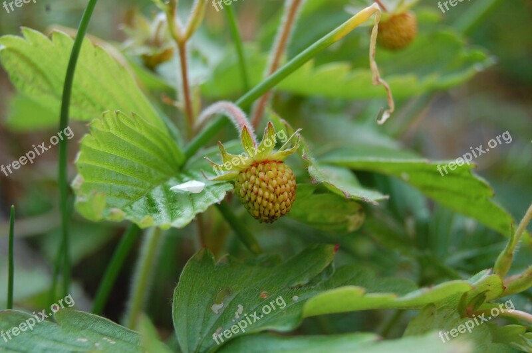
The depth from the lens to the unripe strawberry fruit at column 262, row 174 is 14.6 centimetres.
